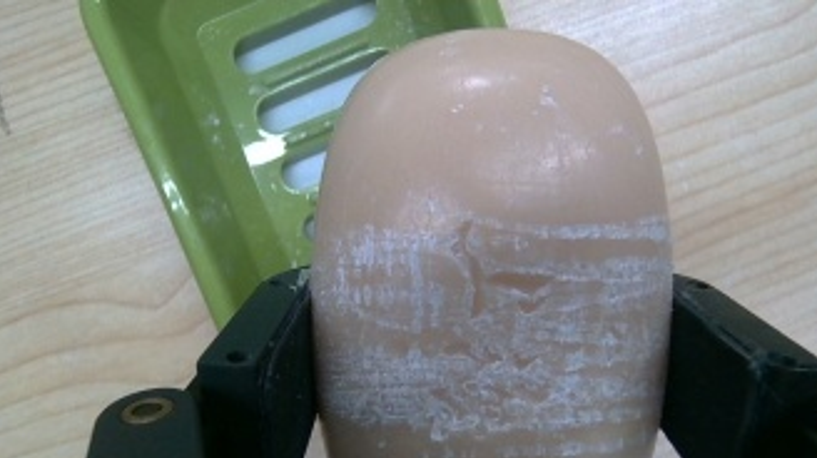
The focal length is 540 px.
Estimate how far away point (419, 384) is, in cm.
6.8
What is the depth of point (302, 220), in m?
0.16
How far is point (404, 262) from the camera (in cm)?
6.4
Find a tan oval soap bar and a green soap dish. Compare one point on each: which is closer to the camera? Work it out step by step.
Tan oval soap bar: pixel (494, 265), depth ≈ 6.3 cm
Green soap dish: pixel (232, 70), depth ≈ 15.5 cm
Compare the depths: 6.3 < 15.5
Closer to the camera: tan oval soap bar
